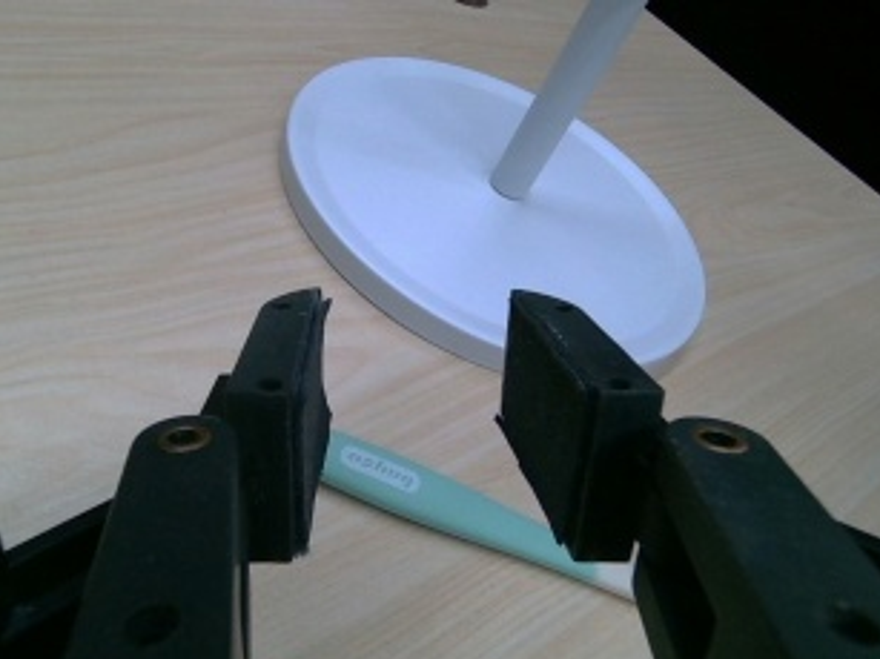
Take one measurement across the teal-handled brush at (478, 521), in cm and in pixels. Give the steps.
True span: about 1.5 cm
Endpoints: (470, 540), (489, 496)
Apparent span = sqrt((489 - 470)^2 + (540 - 496)^2) = 48 px
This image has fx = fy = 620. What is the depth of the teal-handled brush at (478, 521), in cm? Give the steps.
Distance from the camera = focal length * true span / apparent span = 620 * 1.5 / 48 = 19.4 cm
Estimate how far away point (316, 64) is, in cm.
32.6
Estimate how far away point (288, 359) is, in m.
0.09
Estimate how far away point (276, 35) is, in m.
0.33
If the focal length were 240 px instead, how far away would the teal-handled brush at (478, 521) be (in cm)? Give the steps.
Distance from the camera = focal length * true span / apparent span = 240 * 1.5 / 48 = 7.5 cm
